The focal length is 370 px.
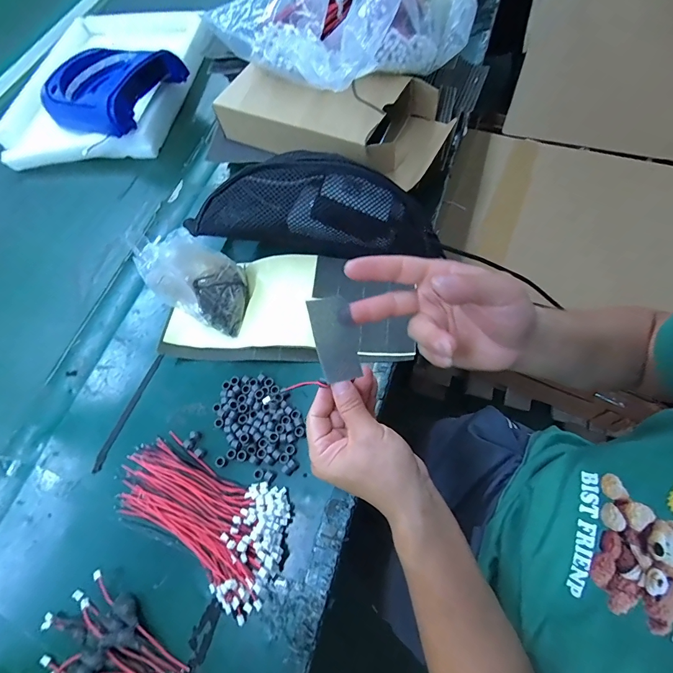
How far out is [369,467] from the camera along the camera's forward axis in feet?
0.902

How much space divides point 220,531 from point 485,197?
90.4 cm

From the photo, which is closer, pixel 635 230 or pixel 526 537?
pixel 526 537

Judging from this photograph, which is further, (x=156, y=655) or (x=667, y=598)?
(x=156, y=655)

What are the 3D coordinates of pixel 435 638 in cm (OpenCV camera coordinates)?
(7.3, 22.2, 27.3)

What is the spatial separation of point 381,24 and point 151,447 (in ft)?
1.546

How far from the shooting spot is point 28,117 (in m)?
0.622

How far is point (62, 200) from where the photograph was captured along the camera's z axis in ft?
2.015

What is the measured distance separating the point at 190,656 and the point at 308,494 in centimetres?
16.0

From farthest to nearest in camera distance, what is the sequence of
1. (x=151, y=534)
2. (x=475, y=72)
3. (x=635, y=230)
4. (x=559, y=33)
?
(x=635, y=230), (x=559, y=33), (x=475, y=72), (x=151, y=534)

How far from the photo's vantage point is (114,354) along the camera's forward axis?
0.460m

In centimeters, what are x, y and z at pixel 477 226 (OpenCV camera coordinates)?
(39.0, -30.3, 102.6)

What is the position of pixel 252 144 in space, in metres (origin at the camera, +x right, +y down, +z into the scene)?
(-0.116, -0.268, 0.517)

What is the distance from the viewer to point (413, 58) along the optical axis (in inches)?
17.11

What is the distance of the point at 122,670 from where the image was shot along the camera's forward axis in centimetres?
31.3

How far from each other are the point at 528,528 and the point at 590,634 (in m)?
0.090

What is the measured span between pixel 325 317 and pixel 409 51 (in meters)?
0.369

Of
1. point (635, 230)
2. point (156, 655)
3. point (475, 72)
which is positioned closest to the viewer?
point (156, 655)

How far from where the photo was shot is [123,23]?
713mm

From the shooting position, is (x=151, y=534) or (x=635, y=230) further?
(x=635, y=230)

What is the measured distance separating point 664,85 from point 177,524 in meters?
1.244

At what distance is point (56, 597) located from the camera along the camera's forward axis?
34.5 centimetres

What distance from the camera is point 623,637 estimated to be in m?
0.239
